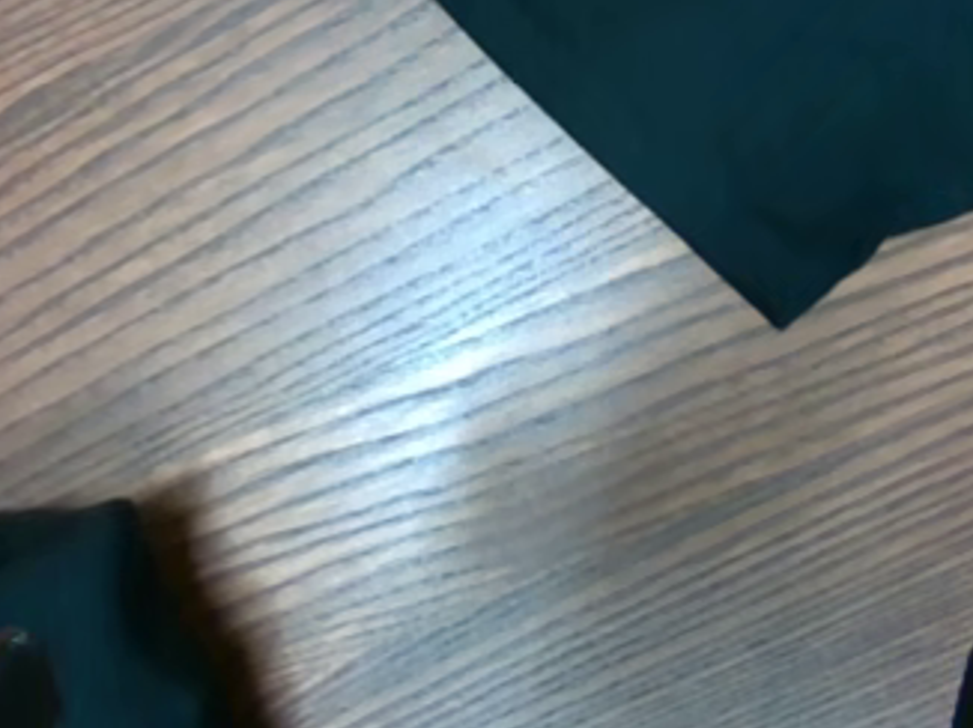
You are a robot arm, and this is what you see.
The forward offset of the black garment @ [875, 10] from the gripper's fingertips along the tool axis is 0.21 metres.
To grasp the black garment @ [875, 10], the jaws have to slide right.
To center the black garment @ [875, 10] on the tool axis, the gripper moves 0.10 metres right and 0.04 metres up.
